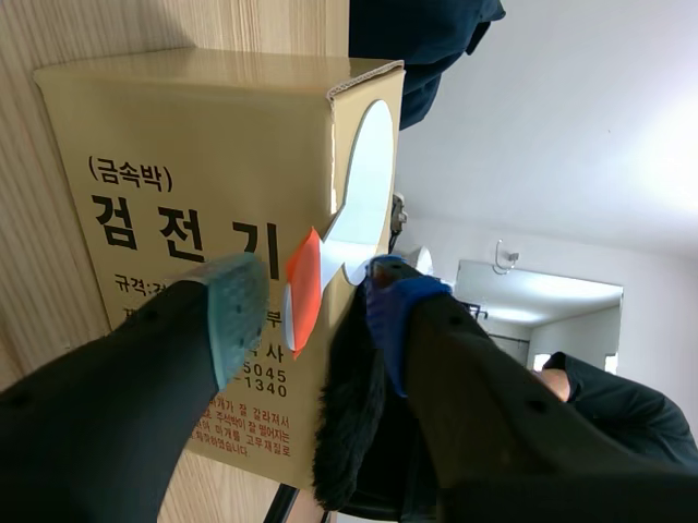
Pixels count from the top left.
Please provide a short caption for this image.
Gripper with a white and orange-red utensil beside a cardboard box

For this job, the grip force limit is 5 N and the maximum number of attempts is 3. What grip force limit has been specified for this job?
5 N

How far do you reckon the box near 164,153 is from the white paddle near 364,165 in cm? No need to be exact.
Around 6cm.

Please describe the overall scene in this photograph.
Two dark gripper fingers with teal and blue tips are positioned before a tan cardboard box printed with Korean text. A flat white object with an orange-red section is near the fingertips, against the box. The box rests against a light wood-grain surface, and a white room with a mirror and part of a person in dark clothing are visible beyond it.

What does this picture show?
The picture shows a gripper with a flat white and orange-red object near its fingertips, in front of a cardboard box bearing Korean lettering.

